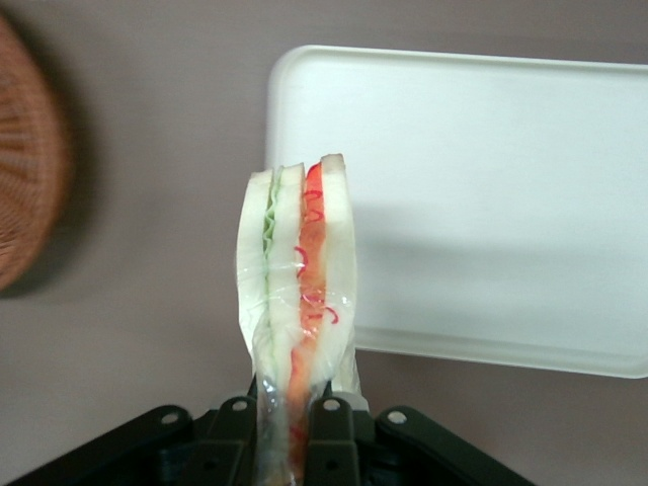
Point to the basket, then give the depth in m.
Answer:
[26,182], 0.358 m

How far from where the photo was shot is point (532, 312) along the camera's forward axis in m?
0.360

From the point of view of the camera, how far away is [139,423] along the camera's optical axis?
107mm

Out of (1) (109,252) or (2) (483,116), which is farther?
(1) (109,252)

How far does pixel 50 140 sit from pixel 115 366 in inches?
9.23

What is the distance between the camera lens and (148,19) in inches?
13.25

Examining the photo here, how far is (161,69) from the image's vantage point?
34.4cm

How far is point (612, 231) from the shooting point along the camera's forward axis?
1.111 ft

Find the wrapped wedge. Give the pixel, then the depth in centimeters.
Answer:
[298, 294], 14.3 centimeters

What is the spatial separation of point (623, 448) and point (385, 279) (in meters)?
0.288

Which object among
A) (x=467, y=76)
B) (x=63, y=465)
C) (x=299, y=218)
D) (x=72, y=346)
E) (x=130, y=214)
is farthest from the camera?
(x=72, y=346)

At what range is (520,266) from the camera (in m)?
0.352

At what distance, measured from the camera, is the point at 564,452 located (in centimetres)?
38.9

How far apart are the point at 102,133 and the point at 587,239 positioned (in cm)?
44.6

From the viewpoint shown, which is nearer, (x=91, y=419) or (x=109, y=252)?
(x=109, y=252)

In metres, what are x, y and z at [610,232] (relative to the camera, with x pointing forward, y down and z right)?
(0.339, -0.014, 0.246)

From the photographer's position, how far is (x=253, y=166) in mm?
356

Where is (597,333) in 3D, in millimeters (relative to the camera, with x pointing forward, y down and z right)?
(359, 79, 250)

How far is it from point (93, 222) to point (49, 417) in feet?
0.778
